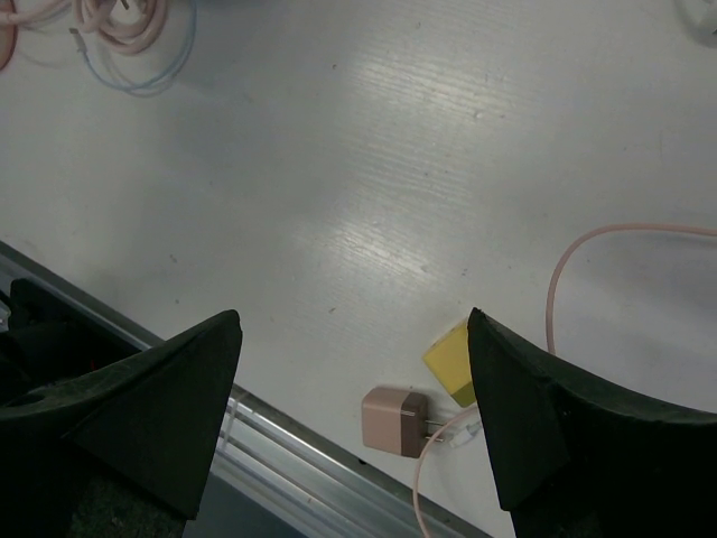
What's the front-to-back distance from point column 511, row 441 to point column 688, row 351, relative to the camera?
~0.159 metres
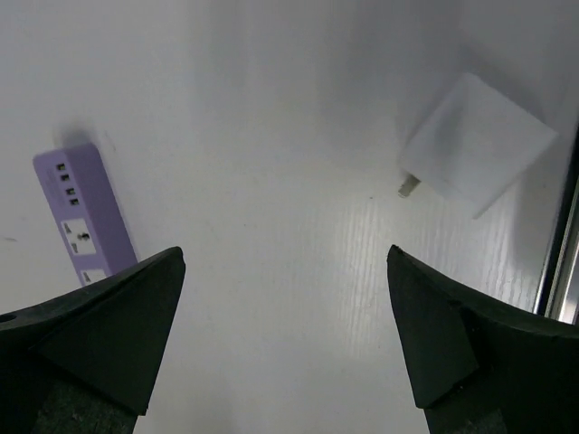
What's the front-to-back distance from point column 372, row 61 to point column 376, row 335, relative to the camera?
~0.056 metres
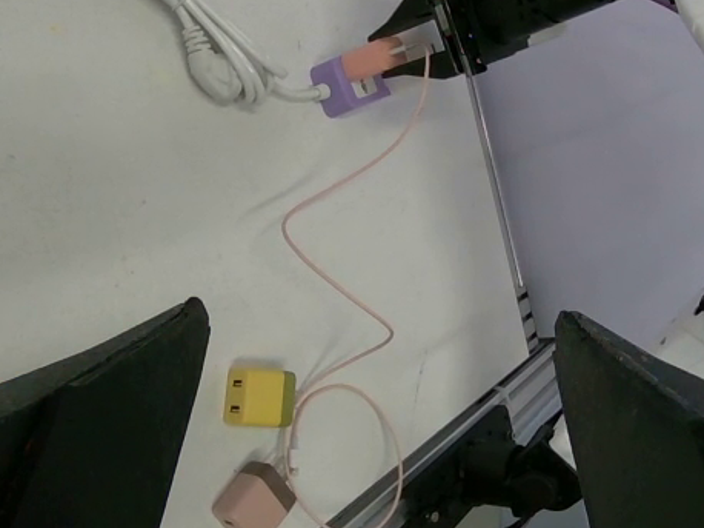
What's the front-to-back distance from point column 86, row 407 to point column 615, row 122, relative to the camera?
~0.629 metres
